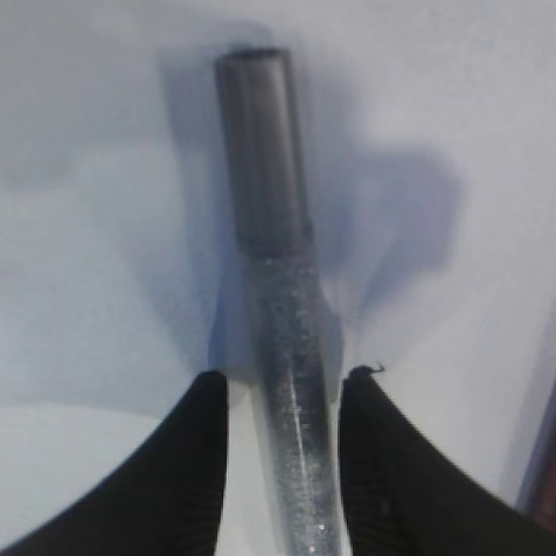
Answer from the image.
Based on the hand-eye camera, up or down to aim at the silver glitter glue pen at (279, 340)?
Answer:
Up.
